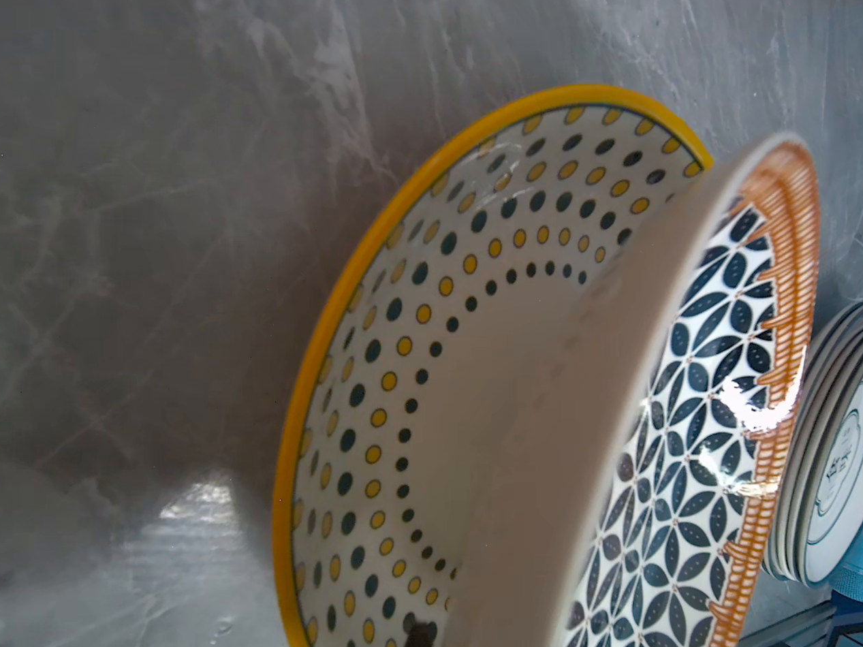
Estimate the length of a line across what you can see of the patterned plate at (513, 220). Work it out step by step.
True span ≈ 14.5 cm
Edge pixels: (289, 641), (600, 86)
Span in pixels = √((600 − 289)² + (641 − 86)²) = 636 px
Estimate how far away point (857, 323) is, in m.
0.302
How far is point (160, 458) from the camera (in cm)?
11.3
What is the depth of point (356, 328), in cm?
11.1
